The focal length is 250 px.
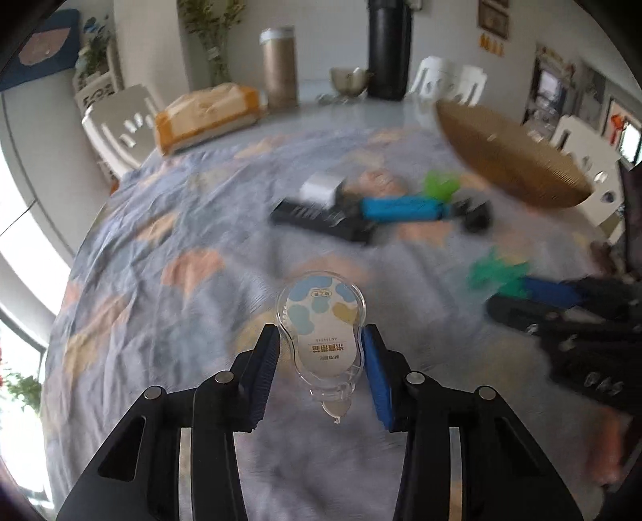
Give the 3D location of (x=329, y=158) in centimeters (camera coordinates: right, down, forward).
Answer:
(1.3, -13.1, 27.6)

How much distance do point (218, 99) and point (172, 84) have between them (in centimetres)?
50.2

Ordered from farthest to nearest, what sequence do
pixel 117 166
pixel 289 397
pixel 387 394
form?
1. pixel 117 166
2. pixel 289 397
3. pixel 387 394

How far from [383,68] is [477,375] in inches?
27.00

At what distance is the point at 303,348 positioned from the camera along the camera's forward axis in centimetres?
10.7

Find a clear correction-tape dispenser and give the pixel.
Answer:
[321, 320]

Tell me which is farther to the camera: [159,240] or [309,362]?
[159,240]

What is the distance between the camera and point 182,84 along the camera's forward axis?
565mm

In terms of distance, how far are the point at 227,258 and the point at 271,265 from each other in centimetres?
3.6

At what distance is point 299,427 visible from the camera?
10.3cm

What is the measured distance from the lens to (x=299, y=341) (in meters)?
0.109

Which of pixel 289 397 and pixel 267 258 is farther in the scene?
pixel 267 258

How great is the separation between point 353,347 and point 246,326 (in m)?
0.068

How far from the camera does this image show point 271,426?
0.338 ft

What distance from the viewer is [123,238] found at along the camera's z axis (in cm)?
19.9

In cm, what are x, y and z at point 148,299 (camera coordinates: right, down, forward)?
(-12.7, 2.4, 15.2)

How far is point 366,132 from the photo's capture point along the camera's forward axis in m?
0.340

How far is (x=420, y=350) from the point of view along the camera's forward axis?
12.9 centimetres
